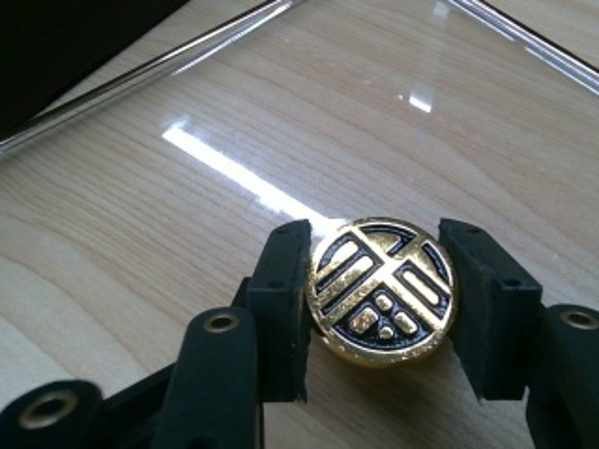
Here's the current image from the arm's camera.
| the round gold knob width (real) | 2.9 centimeters |
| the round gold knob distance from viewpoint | 8.1 centimeters |
